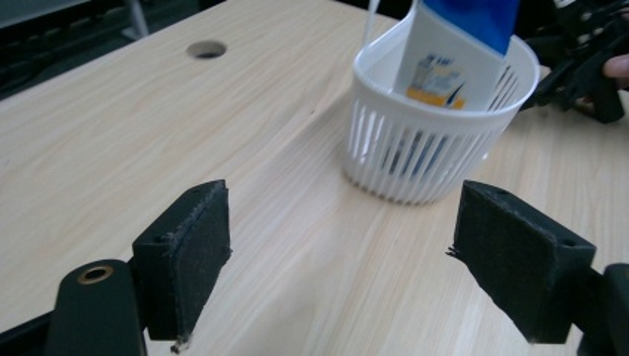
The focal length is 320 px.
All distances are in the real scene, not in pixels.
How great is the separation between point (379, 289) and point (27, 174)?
0.966 ft

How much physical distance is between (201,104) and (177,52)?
0.369ft

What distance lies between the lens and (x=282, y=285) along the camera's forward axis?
0.218 metres

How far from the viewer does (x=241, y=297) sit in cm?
21.1

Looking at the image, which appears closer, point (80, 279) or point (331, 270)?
point (80, 279)

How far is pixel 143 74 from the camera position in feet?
1.194

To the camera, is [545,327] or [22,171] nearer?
[545,327]

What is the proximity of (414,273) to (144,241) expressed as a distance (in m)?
0.206

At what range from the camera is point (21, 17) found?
1230mm

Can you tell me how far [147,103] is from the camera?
333 millimetres

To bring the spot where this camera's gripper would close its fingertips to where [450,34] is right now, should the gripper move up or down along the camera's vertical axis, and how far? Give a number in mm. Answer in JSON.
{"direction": "up", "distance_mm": 86}

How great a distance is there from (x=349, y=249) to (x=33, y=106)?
13.29 inches

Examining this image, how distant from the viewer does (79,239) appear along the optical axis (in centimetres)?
22.9

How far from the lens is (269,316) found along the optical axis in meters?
0.205

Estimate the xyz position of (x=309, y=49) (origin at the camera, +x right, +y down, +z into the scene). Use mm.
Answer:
(-7, -170, 425)

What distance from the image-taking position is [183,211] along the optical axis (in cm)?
7.5

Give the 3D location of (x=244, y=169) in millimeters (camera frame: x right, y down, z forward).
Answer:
(-62, -7, 283)

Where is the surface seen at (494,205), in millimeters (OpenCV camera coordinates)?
(44, 7, 78)

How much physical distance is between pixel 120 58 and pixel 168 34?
76mm

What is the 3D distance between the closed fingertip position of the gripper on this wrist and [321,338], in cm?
12.6

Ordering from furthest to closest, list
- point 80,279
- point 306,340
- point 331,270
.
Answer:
point 331,270
point 306,340
point 80,279

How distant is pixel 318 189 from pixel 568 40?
306 mm

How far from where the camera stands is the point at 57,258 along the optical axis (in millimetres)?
218

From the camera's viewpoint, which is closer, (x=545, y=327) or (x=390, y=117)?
(x=545, y=327)

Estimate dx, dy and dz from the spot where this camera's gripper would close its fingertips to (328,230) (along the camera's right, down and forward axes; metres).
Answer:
(0.001, 0.033, 0.136)

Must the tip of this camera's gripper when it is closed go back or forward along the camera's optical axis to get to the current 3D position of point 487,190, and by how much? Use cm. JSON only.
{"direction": "back", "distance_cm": 3.0}

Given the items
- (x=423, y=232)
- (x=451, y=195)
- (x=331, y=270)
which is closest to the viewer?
(x=331, y=270)
